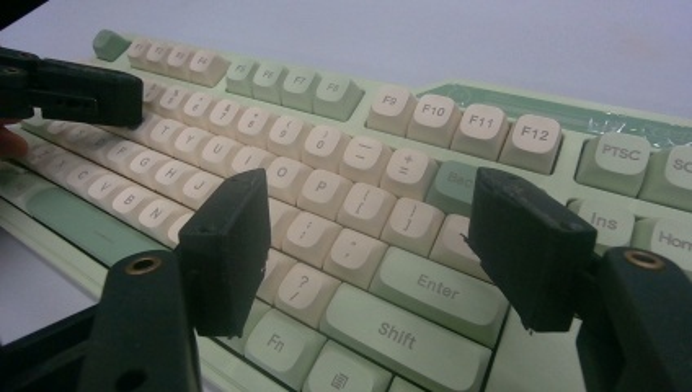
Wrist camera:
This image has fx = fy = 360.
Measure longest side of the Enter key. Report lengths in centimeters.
3.9 cm
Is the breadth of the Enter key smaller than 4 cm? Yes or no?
Yes
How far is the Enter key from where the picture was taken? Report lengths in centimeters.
10.8 cm
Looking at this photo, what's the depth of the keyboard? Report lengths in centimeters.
10.9 cm
